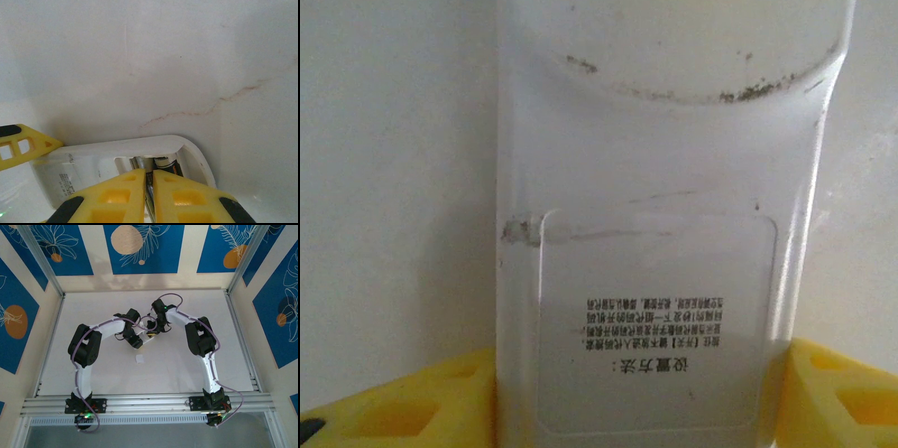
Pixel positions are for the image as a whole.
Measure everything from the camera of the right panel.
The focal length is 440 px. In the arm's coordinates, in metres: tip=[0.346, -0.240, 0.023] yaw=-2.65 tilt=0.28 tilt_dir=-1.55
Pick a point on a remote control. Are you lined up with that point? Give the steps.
Remote control: pixel (666, 107)
Where the gripper would land: (640, 370)
Gap right in the image: about 0.003 m
Gap up in the image: about 0.054 m
Image right, in the arm's axes = (cos(yaw), sin(yaw)) = (cos(-2.65), sin(-2.65)) = (-0.882, -0.472)
Image up, in the arm's axes = (-sin(yaw), cos(yaw)) = (0.472, -0.882)
Move = gap right * image right + gap up * image up = 0.003 * (-0.882, -0.472) + 0.054 * (0.472, -0.882) = (0.023, -0.049) m
Target = tip + move = (0.346, -0.240) + (0.023, -0.049) = (0.369, -0.289) m
Distance to move = sqrt(0.023^2 + (-0.049)^2) = 0.054 m
Lined up (within 0.02 m)? 0.054 >= 0.02, so no
